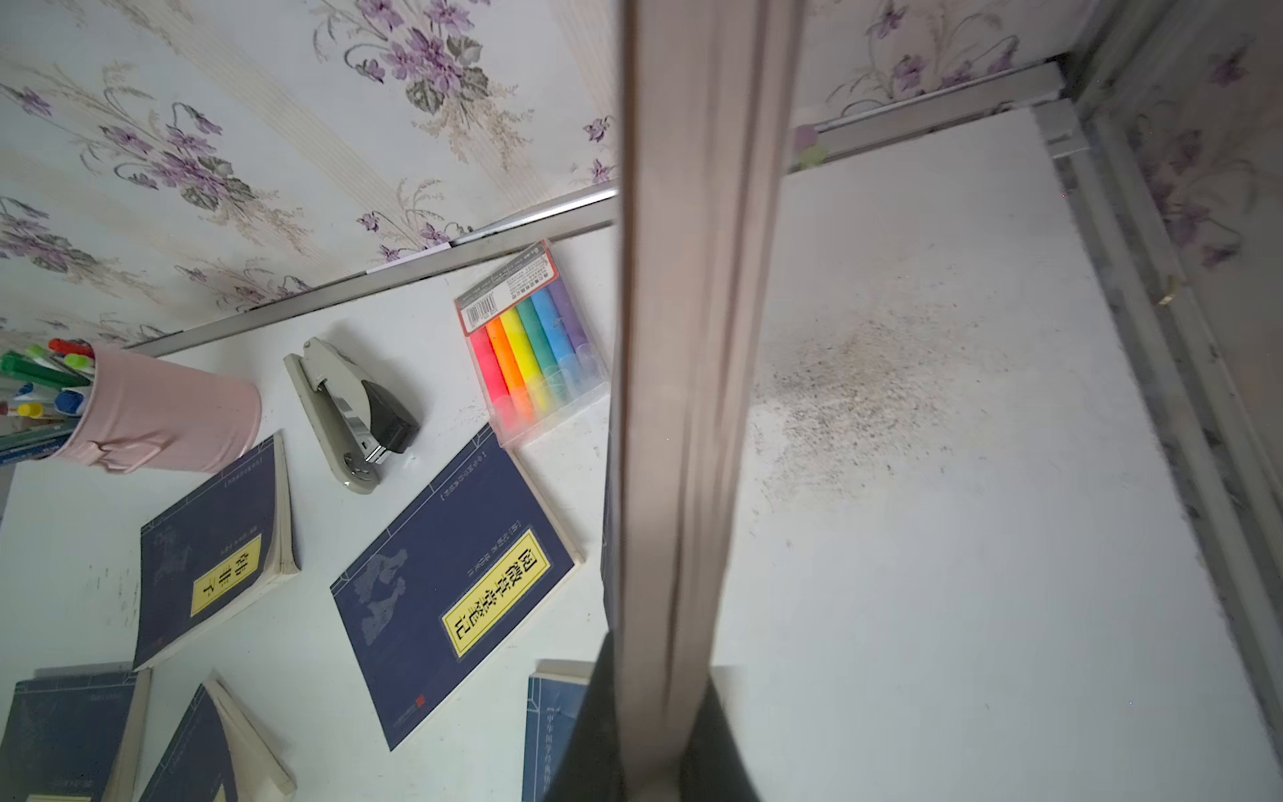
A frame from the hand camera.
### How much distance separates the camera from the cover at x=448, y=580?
Roughly 0.327 metres.

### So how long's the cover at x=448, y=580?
About 0.178 metres.

